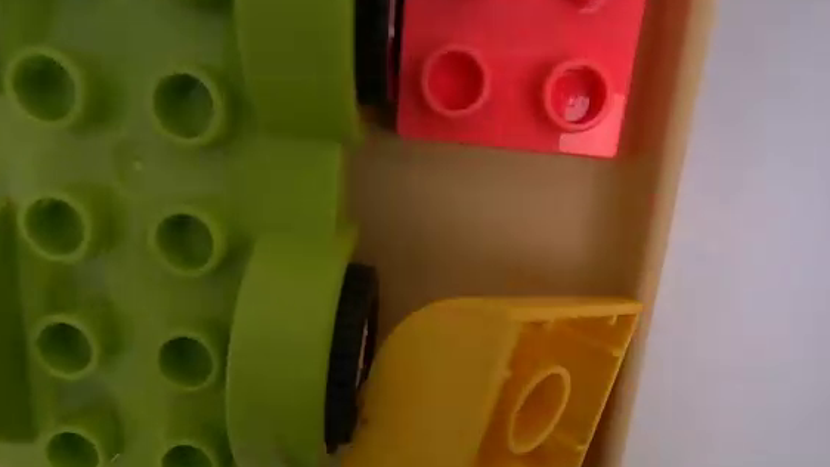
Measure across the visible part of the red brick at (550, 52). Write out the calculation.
True size ≈ 3.0 cm
Opposite edges: (402, 43), (634, 58)
Size in the image = sqrt((634 - 402)^2 + (58 - 43)^2) = 232 px
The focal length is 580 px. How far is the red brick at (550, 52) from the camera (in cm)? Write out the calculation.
Distance from the camera = focal length * true size / size in the image = 580 * 3.0 / 232 = 7.5 cm
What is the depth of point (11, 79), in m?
0.064
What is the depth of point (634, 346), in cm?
9.7
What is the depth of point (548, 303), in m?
0.072
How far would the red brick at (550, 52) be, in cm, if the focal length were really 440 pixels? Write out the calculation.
Distance from the camera = focal length * true size / size in the image = 440 * 3.0 / 232 = 5.7 cm
